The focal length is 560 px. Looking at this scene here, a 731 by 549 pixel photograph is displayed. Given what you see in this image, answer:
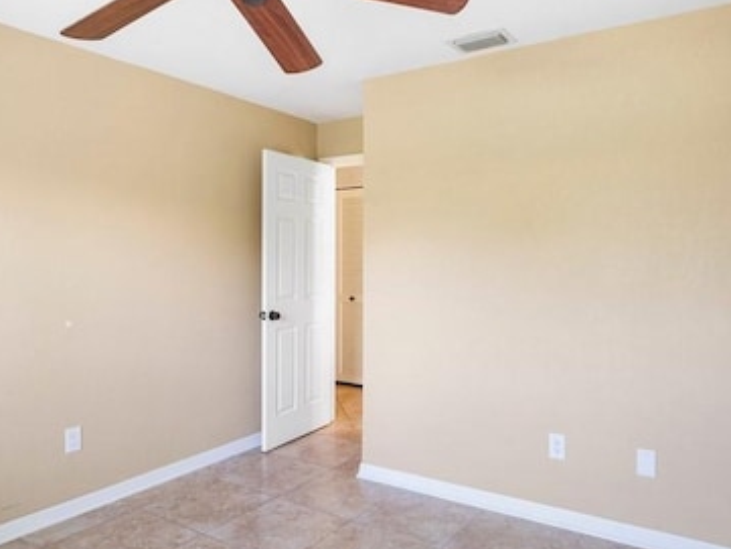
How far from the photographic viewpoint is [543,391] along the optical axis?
8.97 ft

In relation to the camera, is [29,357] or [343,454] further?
[343,454]

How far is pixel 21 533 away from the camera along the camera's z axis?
2.65 meters

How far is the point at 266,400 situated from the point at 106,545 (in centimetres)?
134

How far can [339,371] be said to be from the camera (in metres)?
5.97

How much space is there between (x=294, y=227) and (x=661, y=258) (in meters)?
2.39

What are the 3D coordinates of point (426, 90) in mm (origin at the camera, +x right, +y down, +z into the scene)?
(343, -1032, 3089)

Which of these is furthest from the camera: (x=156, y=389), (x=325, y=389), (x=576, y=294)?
(x=325, y=389)

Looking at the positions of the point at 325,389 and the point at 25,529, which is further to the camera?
the point at 325,389

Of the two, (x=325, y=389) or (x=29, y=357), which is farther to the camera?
(x=325, y=389)

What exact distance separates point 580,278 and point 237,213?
7.31ft

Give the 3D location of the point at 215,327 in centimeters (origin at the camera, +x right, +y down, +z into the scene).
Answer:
(-97, 34, 362)

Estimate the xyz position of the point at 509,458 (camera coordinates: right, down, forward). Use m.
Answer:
(0.74, 0.94, 2.85)

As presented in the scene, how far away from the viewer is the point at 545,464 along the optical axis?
275 cm

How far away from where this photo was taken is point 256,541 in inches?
102

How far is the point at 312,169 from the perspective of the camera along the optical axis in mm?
4133

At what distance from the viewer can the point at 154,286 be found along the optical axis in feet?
10.7

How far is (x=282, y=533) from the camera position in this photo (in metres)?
2.66

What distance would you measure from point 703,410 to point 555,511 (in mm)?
853

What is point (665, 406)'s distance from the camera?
2431 millimetres

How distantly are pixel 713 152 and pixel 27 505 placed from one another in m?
3.49

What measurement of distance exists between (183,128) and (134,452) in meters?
1.91

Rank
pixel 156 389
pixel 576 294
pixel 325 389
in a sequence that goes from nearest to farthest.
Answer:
1. pixel 576 294
2. pixel 156 389
3. pixel 325 389
